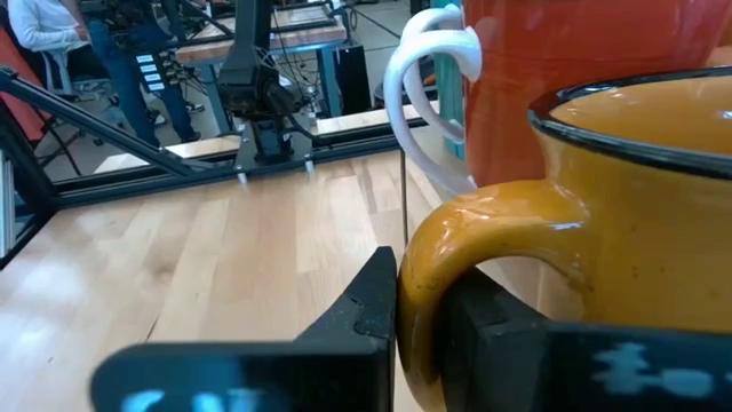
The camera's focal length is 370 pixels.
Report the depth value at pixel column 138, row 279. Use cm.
42.1 cm
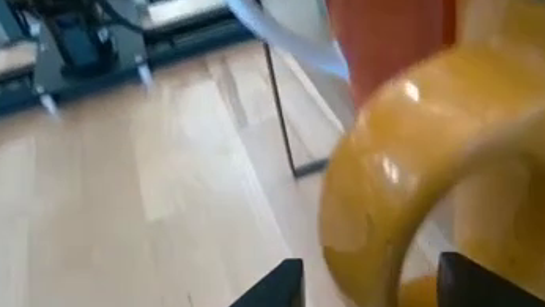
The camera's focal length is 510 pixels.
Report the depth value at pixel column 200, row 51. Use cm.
61.1 cm
